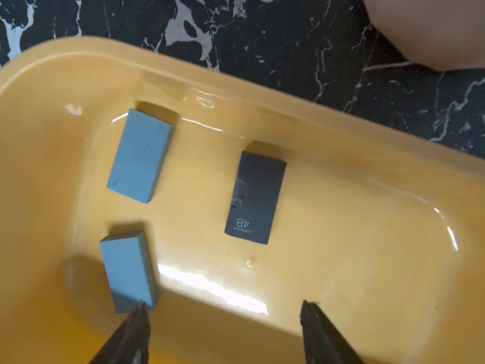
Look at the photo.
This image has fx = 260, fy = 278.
Is the width of the smooth blue block eraser at column 145, row 140 larger than 4 centimeters? (yes/no)
Answer:
No
Seen from the wrist camera, is moving the dark grey eraser at column 260, row 171 toward the smooth blue block eraser at column 145, row 140 a move to the right or to the left?
Answer:
left
Quick check: is the dark grey eraser at column 260, row 171 less than 4.9 centimeters wide? (yes/no)
Answer:
Yes
